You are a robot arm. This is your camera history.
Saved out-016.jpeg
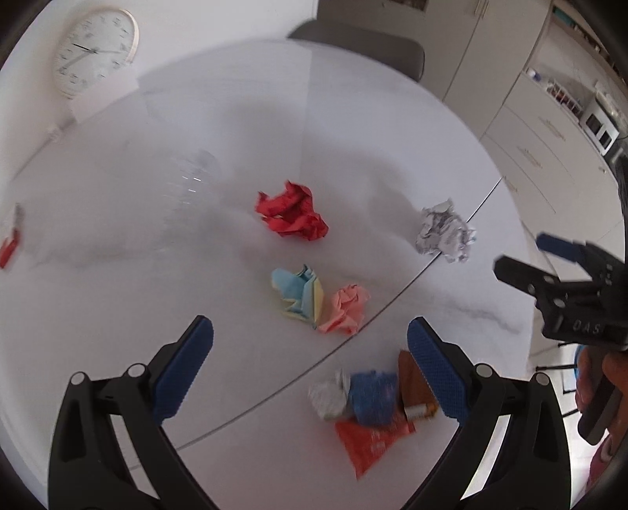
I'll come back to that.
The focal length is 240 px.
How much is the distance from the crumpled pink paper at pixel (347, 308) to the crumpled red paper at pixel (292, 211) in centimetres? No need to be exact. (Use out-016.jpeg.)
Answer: 9
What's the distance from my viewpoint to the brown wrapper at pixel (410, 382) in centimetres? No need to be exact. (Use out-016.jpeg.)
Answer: 17
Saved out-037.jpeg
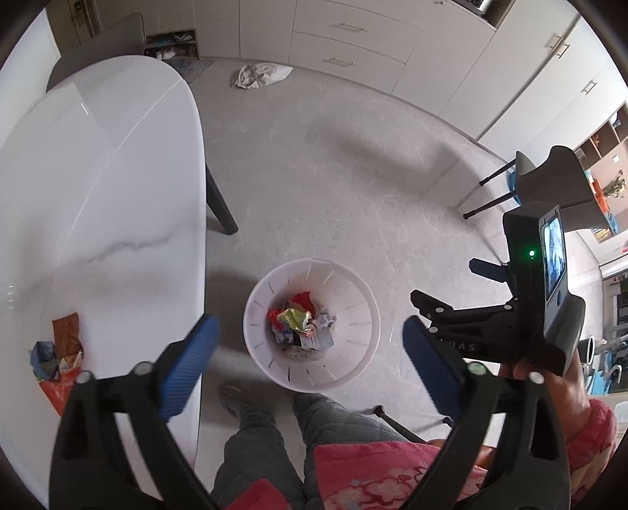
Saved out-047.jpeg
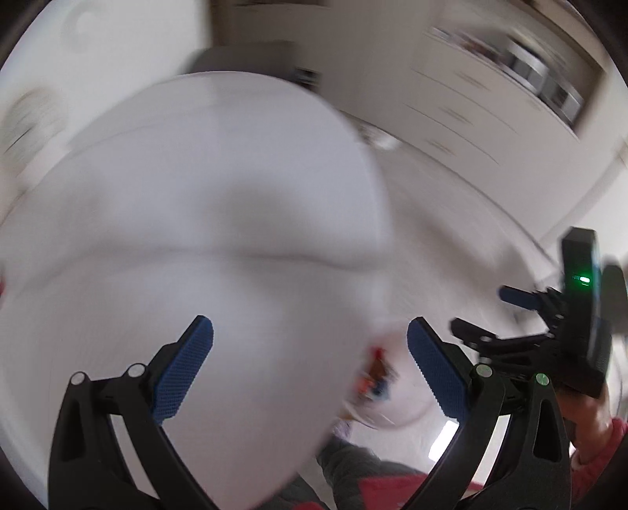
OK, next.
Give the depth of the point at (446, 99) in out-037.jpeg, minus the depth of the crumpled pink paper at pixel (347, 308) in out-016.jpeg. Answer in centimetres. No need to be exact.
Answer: 106
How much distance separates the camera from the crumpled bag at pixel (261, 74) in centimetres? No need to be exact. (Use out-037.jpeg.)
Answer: 126
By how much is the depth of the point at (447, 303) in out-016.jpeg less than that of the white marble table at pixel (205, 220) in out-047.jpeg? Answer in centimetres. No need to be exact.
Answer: 9
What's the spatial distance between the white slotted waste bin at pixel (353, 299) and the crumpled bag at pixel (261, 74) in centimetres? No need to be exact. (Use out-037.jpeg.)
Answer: 154
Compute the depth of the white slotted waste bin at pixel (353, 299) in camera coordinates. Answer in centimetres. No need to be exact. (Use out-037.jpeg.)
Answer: 51
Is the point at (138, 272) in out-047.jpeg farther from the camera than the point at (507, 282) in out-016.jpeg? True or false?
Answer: true
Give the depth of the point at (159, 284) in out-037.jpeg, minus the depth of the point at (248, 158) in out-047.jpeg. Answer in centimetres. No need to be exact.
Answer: -18
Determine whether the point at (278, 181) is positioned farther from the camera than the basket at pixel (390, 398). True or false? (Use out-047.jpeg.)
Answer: false
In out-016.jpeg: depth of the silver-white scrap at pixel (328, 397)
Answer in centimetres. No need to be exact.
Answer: 15
